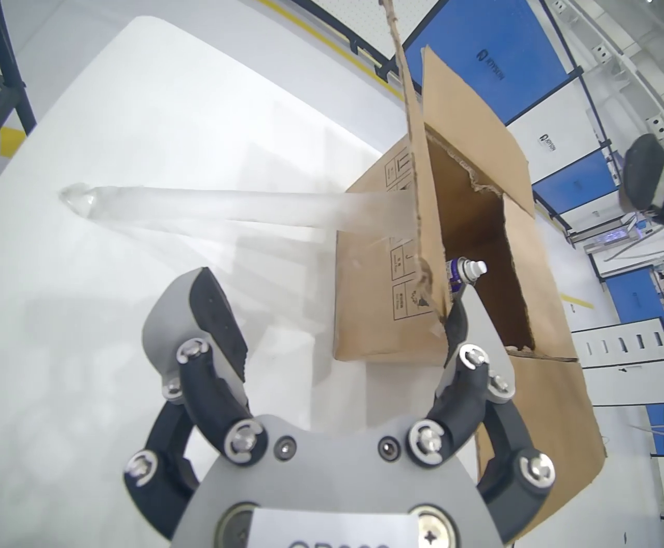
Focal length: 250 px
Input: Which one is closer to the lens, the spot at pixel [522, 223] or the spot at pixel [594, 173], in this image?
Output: the spot at pixel [522, 223]
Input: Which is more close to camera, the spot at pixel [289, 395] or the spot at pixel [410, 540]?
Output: the spot at pixel [410, 540]
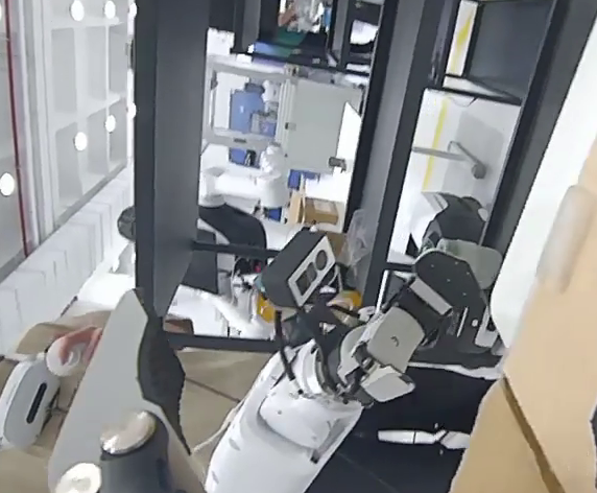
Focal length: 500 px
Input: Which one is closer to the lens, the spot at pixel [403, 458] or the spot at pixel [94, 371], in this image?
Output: the spot at pixel [94, 371]
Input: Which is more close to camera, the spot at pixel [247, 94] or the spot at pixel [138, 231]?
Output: the spot at pixel [138, 231]
